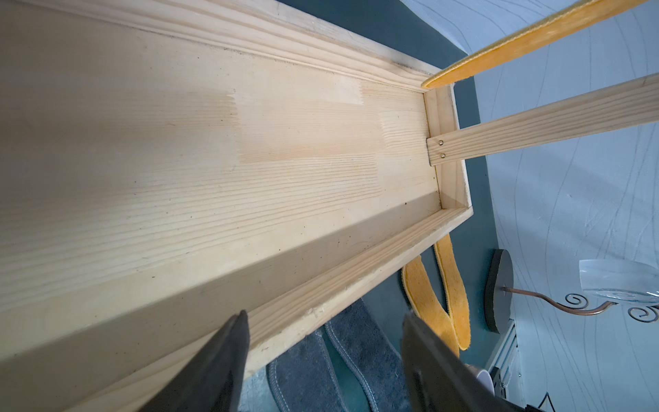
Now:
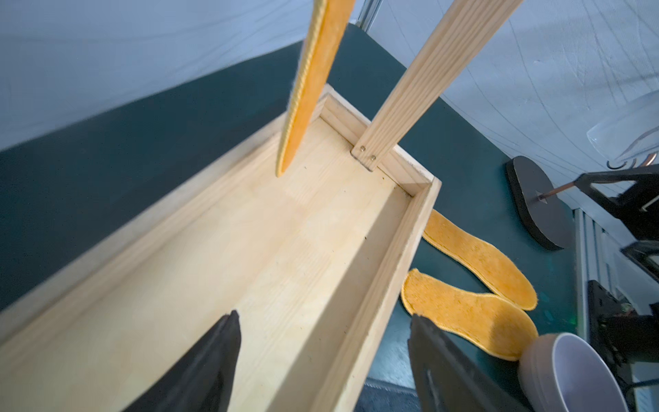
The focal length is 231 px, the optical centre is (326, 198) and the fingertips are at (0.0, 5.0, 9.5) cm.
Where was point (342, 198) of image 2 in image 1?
[407, 162]
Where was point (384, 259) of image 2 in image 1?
[408, 230]
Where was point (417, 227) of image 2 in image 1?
[440, 231]
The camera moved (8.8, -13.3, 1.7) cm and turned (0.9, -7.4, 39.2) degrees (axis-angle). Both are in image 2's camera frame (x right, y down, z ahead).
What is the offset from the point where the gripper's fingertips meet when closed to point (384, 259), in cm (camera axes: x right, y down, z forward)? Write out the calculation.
In image 1: (408, 230)
Lens distortion: small
With the camera's turn undone = (408, 230) rotated by (-0.9, 7.4, -39.2) degrees = (444, 163)
Shift in y = 163 - 259 = -96 px
Pixels from centre = 163 - 198 = -35 px
Depth = (focal length × move down - pixels from centre × move ahead) / shift = (231 × (-13.3) - (-35) × 1.7) / (-96) = (-3072.3 - (-59.5)) / (-96) = -3012.8 / (-96) = 31.4 cm
Right of the camera ≈ 8.0 cm
Down from the camera ≈ 7.7 cm
Offset = (right, down, depth) - fingertips = (8.0, 7.7, 31.4) - (0.0, 5.0, 9.5) = (8.0, 2.7, 21.9) cm
Between the fingers? no
